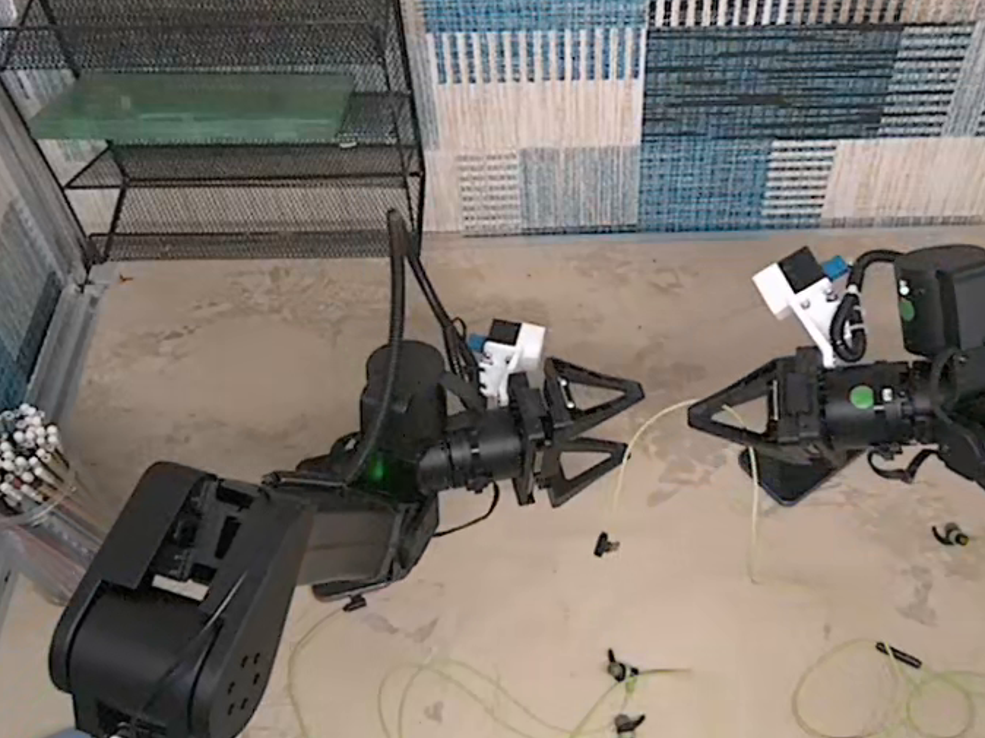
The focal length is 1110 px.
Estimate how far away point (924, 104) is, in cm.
115.4
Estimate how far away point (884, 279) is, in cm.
120.1
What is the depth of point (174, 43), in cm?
108.1
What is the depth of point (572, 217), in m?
1.253
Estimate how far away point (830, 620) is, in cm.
95.1
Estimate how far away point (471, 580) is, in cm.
97.1
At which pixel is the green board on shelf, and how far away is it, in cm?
(114, 107), 99.6 cm
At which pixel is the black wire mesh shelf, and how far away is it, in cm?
(236, 84), 109.1 cm
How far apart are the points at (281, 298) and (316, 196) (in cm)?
12.0
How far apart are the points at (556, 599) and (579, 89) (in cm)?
51.2
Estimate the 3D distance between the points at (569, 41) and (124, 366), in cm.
55.6
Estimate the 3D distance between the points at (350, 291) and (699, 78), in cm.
42.9
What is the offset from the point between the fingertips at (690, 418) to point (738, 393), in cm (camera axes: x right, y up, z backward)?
3.1, 1.9, 2.1
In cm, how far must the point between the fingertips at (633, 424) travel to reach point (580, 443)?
5.7
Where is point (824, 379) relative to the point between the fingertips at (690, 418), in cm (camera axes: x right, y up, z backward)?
8.4, 3.0, 5.3
